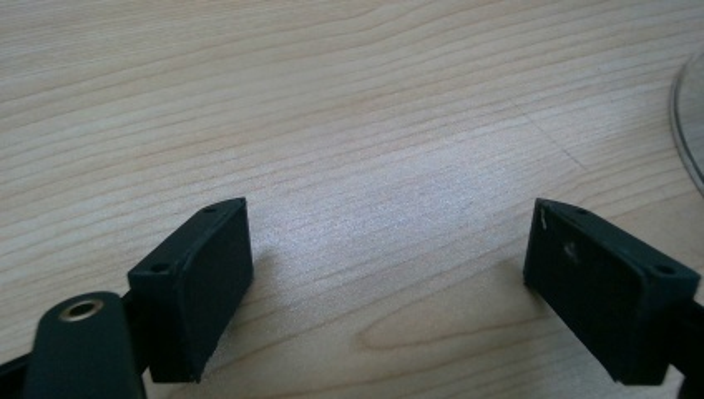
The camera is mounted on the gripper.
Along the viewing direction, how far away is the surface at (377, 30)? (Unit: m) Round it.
0.15 m.
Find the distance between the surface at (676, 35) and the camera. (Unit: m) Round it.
0.15 m.
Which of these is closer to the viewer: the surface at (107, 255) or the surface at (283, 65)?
The surface at (107, 255).
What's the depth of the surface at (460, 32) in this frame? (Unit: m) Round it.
0.15 m.
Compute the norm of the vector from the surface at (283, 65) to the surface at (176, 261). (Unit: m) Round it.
0.10 m.
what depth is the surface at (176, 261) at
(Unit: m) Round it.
0.06 m.
